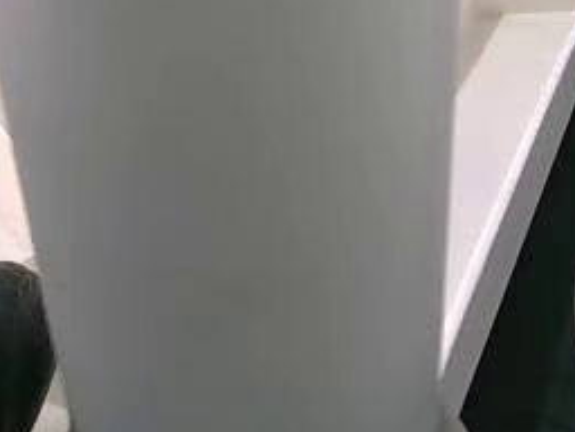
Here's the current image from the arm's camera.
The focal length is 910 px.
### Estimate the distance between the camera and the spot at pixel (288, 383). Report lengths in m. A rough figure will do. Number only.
0.07

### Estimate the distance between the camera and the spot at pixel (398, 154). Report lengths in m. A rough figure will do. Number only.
0.06

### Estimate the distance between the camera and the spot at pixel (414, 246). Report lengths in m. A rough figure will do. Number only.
0.07

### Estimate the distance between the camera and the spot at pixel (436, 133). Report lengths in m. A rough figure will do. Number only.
0.06

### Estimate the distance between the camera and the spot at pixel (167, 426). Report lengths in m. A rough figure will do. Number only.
0.07

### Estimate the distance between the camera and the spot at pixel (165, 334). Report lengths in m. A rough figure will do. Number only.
0.06

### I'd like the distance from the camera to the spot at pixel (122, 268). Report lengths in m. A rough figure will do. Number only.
0.06

